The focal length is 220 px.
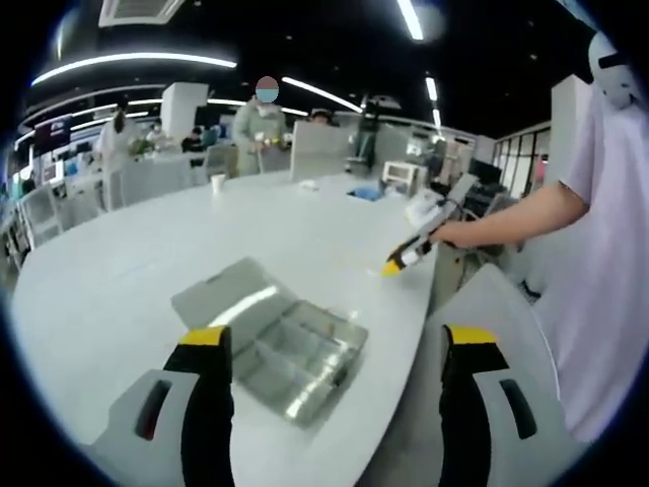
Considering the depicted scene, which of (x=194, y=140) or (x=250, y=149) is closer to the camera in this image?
(x=250, y=149)

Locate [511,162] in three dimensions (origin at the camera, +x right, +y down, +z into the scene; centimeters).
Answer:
(446.7, -184.0, 376.4)

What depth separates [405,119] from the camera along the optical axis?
509.6 centimetres

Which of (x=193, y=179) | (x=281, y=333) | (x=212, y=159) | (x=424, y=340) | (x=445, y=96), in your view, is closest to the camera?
(x=281, y=333)

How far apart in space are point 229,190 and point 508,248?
117.36 inches

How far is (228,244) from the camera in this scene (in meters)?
0.524

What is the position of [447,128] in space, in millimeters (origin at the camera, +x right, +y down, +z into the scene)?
(3245, -3049, 4910)

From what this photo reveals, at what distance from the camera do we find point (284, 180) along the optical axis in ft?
4.245

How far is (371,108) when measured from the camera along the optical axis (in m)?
2.229

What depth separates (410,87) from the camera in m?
3.684

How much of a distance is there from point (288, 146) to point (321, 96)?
13.877 feet

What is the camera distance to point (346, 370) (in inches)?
8.69

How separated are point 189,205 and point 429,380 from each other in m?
0.958

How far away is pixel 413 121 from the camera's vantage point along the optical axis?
4990 mm

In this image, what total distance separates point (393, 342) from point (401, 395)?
0.320 ft

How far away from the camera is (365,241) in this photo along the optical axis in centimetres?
63.5

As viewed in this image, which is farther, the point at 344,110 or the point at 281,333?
the point at 344,110
